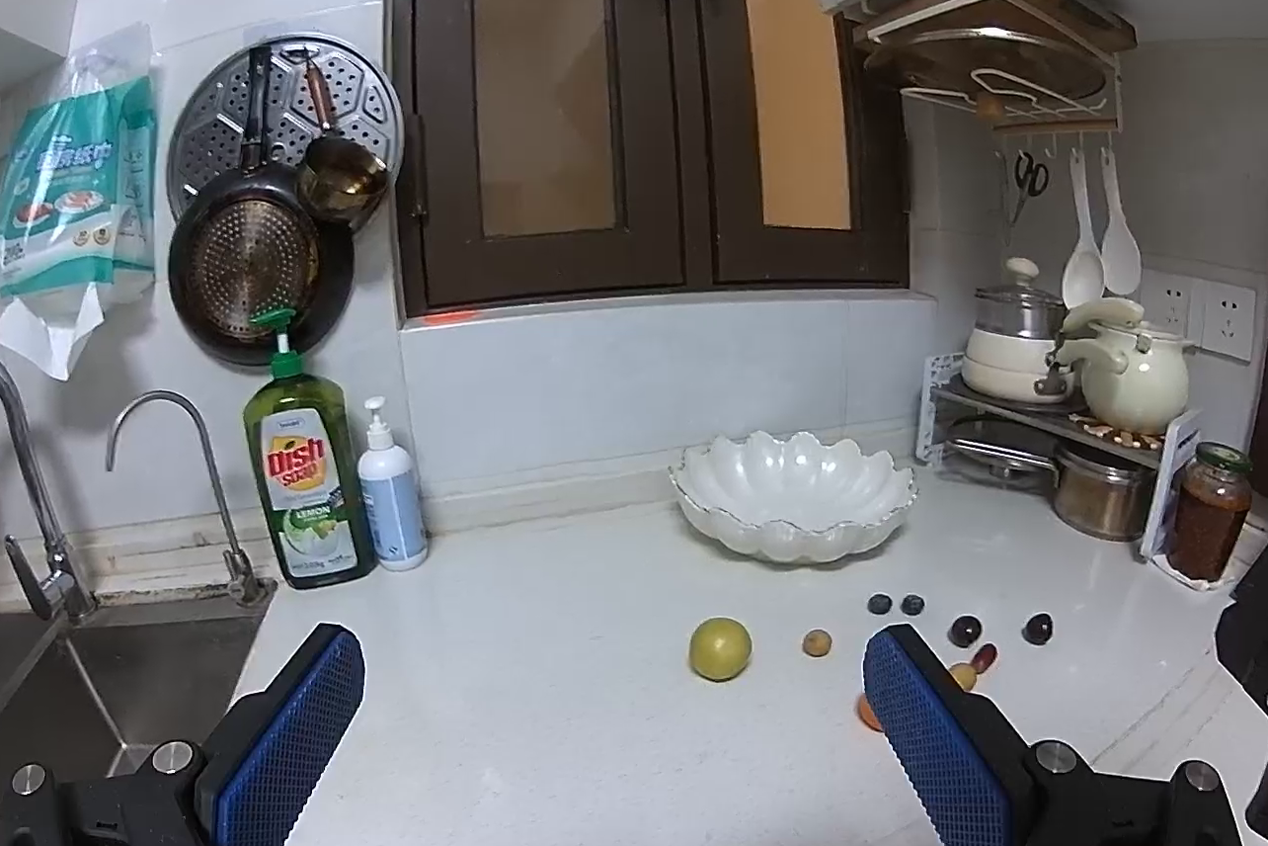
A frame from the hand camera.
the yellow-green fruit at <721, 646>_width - 47mm
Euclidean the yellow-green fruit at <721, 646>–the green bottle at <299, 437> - 439mm
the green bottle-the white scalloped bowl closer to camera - The green bottle
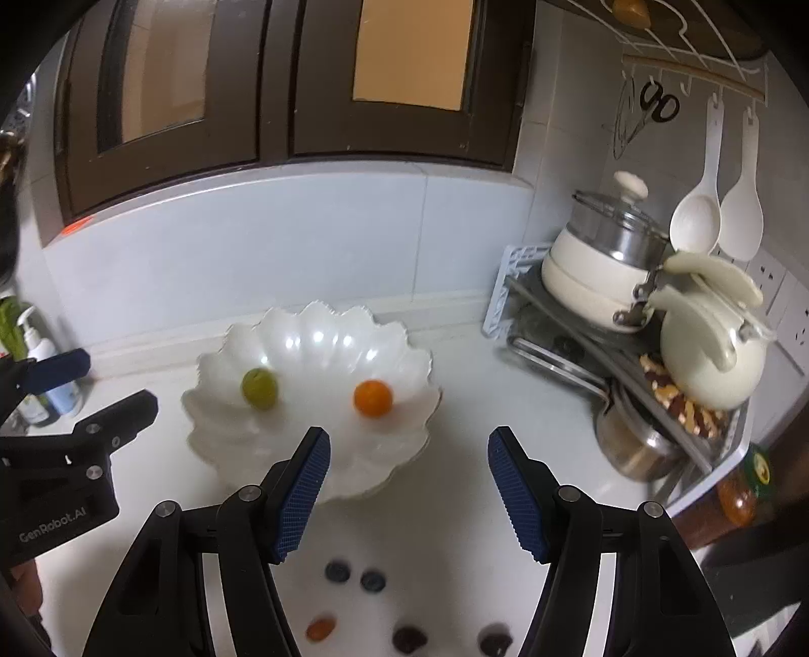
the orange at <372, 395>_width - 44mm
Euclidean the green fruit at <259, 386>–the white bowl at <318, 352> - 109mm
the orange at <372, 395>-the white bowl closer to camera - The orange
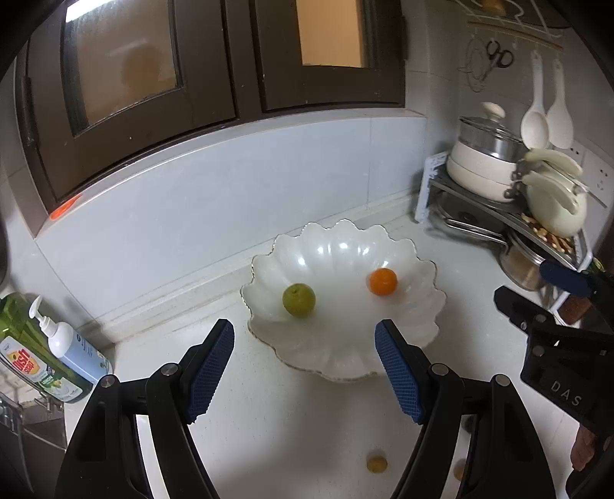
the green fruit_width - 48mm
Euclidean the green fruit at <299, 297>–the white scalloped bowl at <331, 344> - 80mm
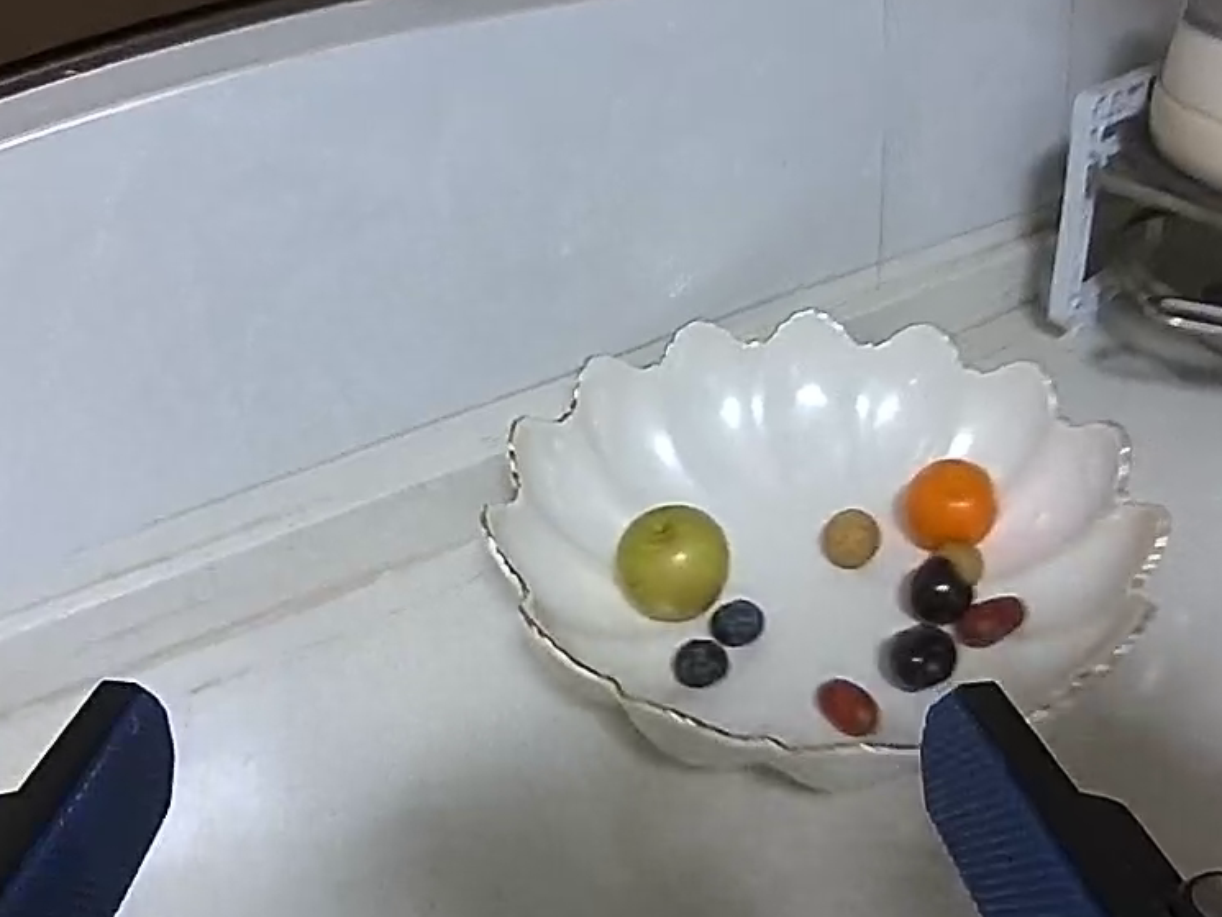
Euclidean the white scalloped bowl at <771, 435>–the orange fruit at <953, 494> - 108mm
